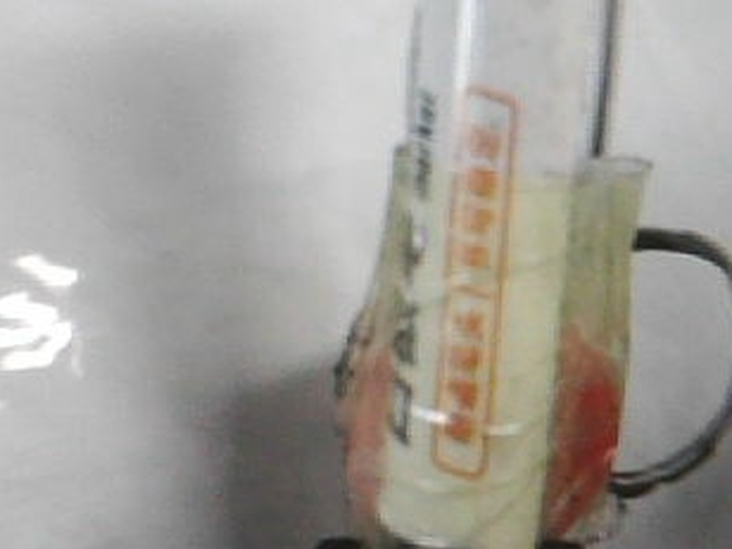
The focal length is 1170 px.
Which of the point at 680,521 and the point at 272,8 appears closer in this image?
the point at 272,8

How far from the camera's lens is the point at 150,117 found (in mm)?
130

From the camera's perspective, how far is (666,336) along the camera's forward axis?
181mm

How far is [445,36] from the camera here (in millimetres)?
93

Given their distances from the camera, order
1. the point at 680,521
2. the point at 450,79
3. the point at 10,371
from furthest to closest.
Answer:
the point at 680,521, the point at 10,371, the point at 450,79

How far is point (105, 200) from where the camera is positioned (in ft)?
0.42

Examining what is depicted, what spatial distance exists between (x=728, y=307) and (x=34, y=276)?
0.381ft

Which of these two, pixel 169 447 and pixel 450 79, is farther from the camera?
pixel 169 447

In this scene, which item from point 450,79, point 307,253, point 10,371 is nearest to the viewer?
point 450,79

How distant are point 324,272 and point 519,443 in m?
0.05

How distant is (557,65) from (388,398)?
0.105ft

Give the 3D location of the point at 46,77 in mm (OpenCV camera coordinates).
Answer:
(-33, -20, 124)

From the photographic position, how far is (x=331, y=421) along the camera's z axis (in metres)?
0.14

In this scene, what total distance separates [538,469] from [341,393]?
2.4 centimetres

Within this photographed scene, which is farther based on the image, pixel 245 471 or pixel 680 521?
pixel 680 521

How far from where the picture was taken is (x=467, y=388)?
0.10 m

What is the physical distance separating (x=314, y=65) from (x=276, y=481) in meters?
0.05

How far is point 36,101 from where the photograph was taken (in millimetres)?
123

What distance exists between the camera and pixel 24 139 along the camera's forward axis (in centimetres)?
12.2

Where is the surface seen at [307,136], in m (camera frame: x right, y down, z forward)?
(-0.007, -0.017, 0.142)

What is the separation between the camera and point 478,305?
0.313 feet

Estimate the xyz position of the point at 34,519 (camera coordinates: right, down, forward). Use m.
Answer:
(-0.034, 0.025, 0.122)
